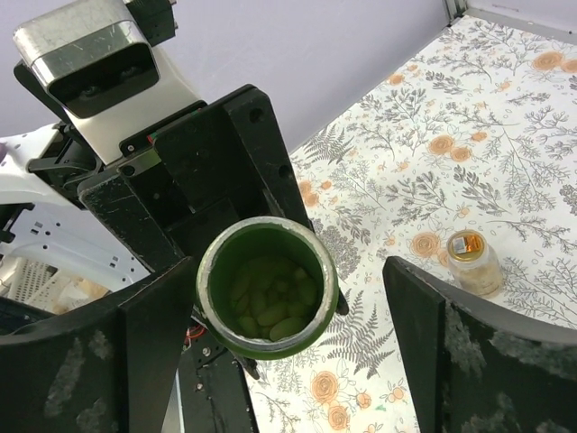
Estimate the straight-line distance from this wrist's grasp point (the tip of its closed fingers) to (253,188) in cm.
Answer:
7.6

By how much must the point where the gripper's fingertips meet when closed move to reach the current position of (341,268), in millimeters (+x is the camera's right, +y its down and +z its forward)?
(78, 56, 403)

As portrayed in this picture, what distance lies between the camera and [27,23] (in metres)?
0.12

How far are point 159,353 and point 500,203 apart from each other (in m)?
0.48

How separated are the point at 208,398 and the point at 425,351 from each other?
0.54m

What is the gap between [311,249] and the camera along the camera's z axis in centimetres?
12.1

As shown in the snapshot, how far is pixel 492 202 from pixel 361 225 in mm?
189

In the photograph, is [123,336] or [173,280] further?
[173,280]

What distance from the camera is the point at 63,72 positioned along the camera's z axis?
0.415ft

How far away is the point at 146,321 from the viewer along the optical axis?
0.330 ft

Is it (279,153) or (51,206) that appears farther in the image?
(51,206)

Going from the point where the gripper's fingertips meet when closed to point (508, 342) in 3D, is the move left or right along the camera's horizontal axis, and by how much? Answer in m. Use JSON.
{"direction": "right", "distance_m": 0.042}

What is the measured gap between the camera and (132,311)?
92mm

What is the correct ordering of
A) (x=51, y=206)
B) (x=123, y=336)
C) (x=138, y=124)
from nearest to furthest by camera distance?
(x=123, y=336), (x=138, y=124), (x=51, y=206)

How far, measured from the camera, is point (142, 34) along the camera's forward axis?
0.453ft

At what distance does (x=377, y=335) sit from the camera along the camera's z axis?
46.5 centimetres

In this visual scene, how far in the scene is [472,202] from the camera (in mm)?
490

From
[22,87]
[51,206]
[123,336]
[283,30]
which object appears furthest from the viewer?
[283,30]

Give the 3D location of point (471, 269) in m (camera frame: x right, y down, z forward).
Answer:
(0.186, 0.051, 0.363)

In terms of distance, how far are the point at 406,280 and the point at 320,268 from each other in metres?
0.03

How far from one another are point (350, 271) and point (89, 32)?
46.7cm

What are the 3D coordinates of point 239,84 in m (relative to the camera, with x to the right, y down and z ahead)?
(-0.108, -0.279, 0.723)

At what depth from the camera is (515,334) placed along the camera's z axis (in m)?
0.07

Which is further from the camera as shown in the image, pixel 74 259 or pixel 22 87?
pixel 22 87

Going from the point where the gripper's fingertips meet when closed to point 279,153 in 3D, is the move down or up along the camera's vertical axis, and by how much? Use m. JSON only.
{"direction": "up", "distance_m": 0.054}

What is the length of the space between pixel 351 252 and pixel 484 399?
0.49m

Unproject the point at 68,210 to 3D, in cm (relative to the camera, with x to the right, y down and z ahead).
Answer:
(-30.4, -1.3, 47.8)
